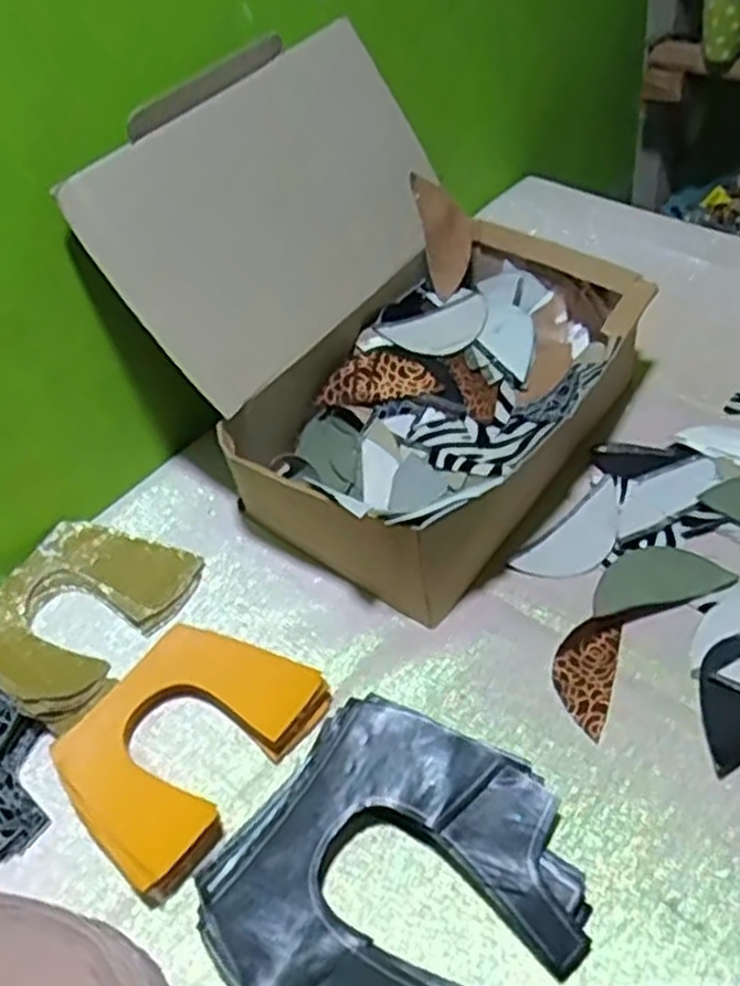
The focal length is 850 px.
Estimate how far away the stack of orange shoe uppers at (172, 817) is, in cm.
56.4
